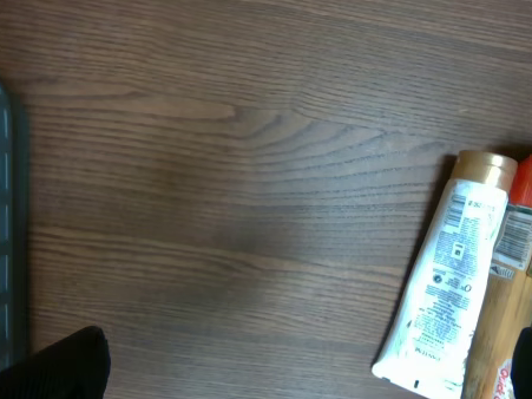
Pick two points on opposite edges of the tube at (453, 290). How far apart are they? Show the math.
Actual size ~ 21.4 cm
Edge pixels: (413, 391), (508, 158)
Size in the image = sqrt((508 - 413)**2 + (391 - 158)**2) = 252 px
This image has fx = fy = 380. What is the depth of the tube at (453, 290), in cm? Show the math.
Depth = focal length * actual size / size in the image = 380 * 21.4 / 252 = 32.3 cm
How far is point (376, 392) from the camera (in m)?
0.355
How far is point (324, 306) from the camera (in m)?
0.344
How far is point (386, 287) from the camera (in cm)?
34.8
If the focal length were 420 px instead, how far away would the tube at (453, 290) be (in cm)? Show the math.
Depth = focal length * actual size / size in the image = 420 * 21.4 / 252 = 35.7 cm
